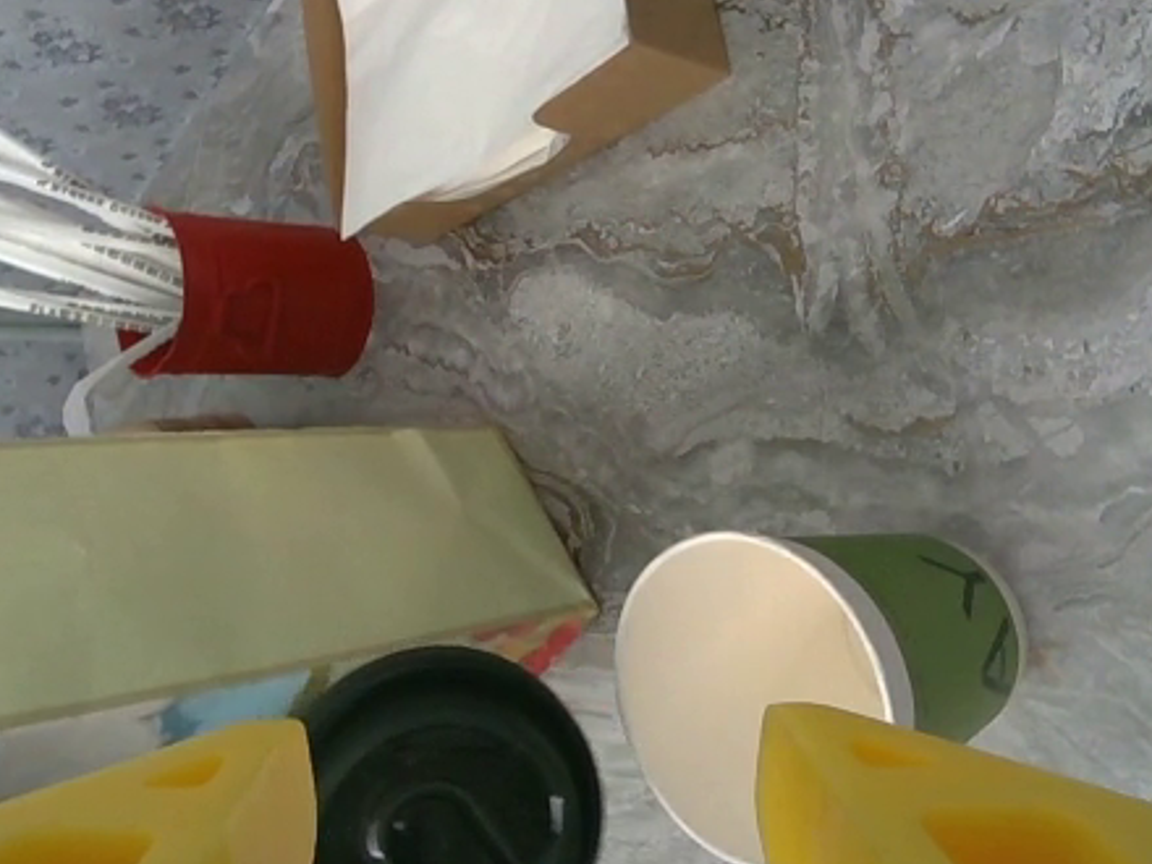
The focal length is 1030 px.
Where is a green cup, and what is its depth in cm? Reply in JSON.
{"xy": [894, 629], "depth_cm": 25.1}
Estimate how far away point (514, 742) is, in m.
0.263
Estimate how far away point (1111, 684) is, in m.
0.300
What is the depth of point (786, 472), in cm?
38.4
